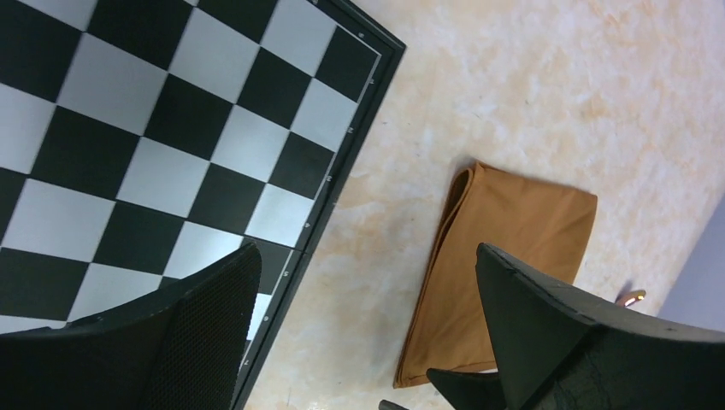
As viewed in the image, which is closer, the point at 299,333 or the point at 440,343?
the point at 299,333

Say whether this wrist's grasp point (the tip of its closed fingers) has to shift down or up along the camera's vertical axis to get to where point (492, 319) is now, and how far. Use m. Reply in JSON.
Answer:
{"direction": "down", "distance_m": 0.020}

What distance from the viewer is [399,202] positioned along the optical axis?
315 mm

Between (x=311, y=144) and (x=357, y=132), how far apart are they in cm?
3.4

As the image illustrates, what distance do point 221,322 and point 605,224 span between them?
1.813ft

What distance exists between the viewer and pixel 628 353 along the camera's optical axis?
61mm

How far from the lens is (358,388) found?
35.7 centimetres

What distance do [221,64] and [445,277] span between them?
0.905ft

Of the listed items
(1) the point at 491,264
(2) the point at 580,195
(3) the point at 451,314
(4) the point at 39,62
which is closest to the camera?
(1) the point at 491,264

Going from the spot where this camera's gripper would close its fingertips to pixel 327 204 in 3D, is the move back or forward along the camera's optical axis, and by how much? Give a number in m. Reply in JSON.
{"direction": "forward", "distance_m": 0.107}

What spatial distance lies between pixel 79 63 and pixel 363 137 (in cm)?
15.7

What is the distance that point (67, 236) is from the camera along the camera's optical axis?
184 millimetres

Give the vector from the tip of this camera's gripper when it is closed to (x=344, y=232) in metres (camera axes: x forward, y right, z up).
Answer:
(0.146, -0.020, -0.003)

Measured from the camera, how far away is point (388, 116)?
0.284 m

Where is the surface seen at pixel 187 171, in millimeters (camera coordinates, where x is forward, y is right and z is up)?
(204, -100, 19)

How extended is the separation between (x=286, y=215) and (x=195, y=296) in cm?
15.2

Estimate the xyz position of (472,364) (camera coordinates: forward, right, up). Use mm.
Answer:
(443, 125, -192)

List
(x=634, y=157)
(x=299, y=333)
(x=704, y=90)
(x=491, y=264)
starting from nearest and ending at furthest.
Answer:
(x=491, y=264)
(x=299, y=333)
(x=634, y=157)
(x=704, y=90)

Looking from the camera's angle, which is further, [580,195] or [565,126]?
[580,195]

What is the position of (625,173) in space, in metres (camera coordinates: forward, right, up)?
(0.502, 0.353, 0.043)

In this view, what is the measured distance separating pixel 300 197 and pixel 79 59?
132mm

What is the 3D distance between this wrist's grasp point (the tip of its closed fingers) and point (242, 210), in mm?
110

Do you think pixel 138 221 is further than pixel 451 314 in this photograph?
No

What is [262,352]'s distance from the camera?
0.265 m

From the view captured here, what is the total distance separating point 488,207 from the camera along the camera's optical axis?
368mm

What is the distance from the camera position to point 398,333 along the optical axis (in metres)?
0.362

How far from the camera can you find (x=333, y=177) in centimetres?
25.2
